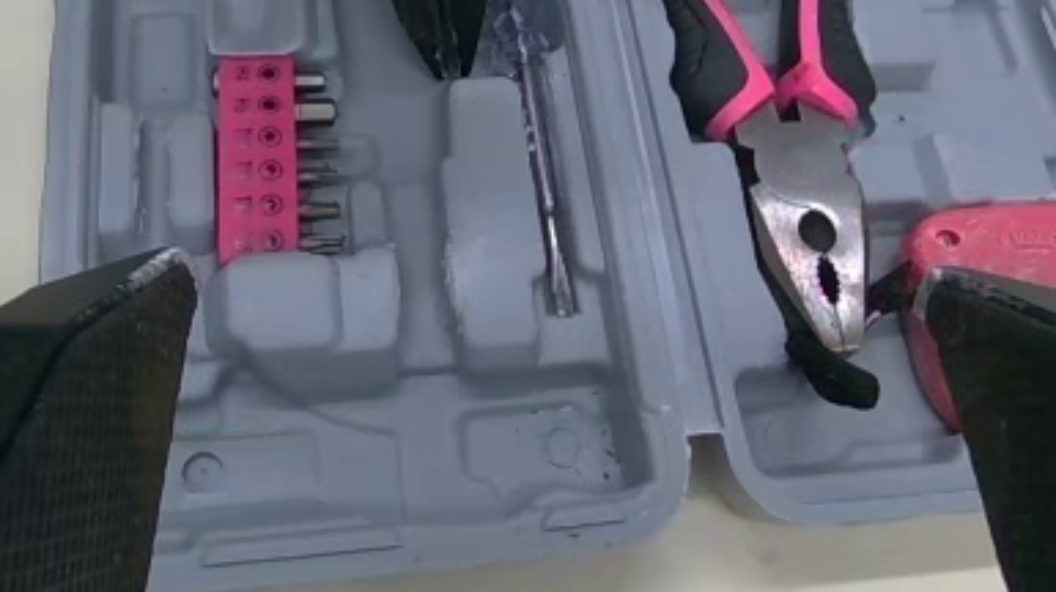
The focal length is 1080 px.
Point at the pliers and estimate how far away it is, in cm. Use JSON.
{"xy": [791, 124], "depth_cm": 24.5}
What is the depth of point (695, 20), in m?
0.251
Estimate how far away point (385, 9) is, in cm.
25.4
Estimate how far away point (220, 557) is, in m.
0.190
